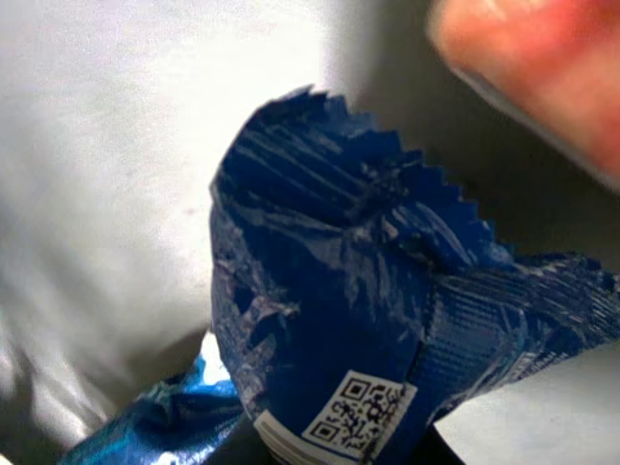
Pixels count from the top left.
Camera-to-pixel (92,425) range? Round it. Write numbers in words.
Sixteen centimetres
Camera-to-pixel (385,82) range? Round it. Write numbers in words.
Seven centimetres
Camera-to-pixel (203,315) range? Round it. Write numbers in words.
Twelve centimetres
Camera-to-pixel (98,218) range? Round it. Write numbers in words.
Eleven centimetres
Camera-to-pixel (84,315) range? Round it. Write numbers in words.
Thirteen centimetres
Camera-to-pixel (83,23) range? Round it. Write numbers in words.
Eight centimetres
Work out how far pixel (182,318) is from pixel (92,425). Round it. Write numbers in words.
Eight centimetres
